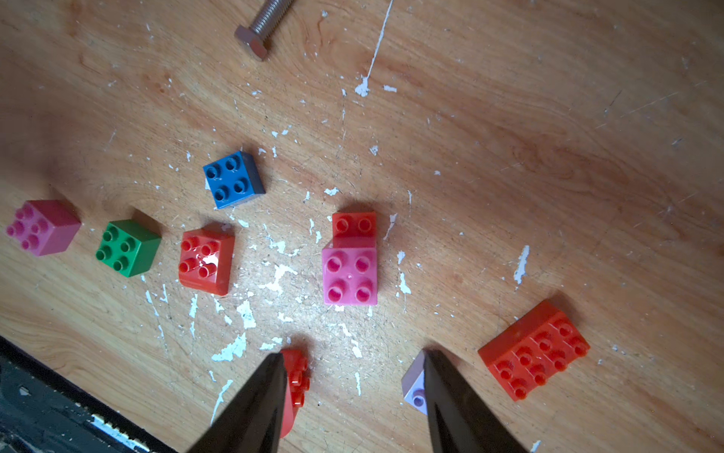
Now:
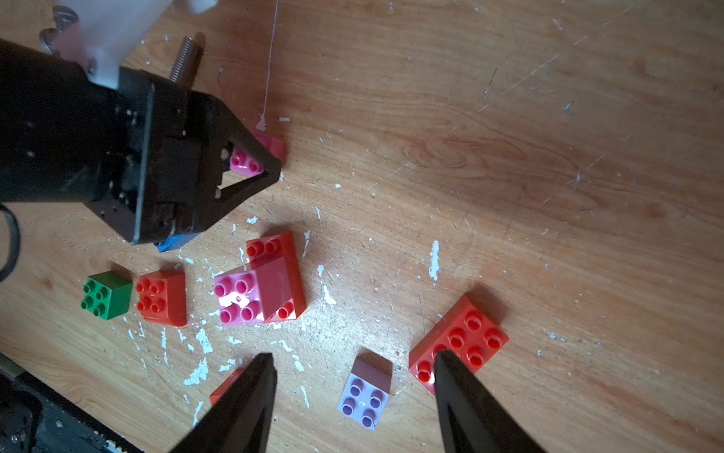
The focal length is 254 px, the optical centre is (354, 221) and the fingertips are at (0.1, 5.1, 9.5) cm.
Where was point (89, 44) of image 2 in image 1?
out of view
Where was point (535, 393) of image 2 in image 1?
[588, 397]
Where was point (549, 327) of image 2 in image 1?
[613, 339]
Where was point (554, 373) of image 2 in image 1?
[608, 381]
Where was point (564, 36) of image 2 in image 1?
[687, 76]
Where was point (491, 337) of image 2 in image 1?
[577, 344]
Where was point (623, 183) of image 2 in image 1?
[704, 221]
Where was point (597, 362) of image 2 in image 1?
[647, 374]
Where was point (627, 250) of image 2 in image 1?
[694, 281]
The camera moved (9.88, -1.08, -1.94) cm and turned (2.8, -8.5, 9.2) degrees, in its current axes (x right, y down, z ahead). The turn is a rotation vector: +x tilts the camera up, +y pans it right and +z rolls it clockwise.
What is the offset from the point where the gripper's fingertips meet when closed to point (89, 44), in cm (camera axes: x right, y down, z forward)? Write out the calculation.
Match in image 1: out of view, so can't triangulate
Depth ≈ 10.6 cm
Right of the camera ≈ -11.1 cm
Down from the camera ≈ -6.9 cm
Offset = (right, down, depth) - fingertips = (-11.1, -6.9, 10.6) - (0.1, 5.1, 9.5) = (-11.2, -12.0, 1.1) cm
Between the fingers? no
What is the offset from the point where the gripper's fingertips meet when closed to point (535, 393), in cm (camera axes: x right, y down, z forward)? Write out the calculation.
Match in image 1: (588, 397)
Lens distortion: small
With the camera's turn undone = (588, 397) rotated by (-2.8, 8.5, -9.2) degrees = (715, 399)
Disparity in x = 715 - 535 = 180 px
Pixels from centre = 715 - 354 = 361 px
Depth = (focal length × move right - pixels from centre × move ahead) / disparity = (254 × 9.88 - 361 × (-1.94)) / 180 = (2509.52 - (-700.34)) / 180 = 3209.86 / 180 = 17.8 cm
Right of the camera ≈ 12.7 cm
Down from the camera ≈ 11.3 cm
Offset = (right, down, depth) - fingertips = (12.7, 11.3, 17.8) - (0.1, 5.1, 9.5) = (12.6, 6.2, 8.3) cm
Between the fingers? no
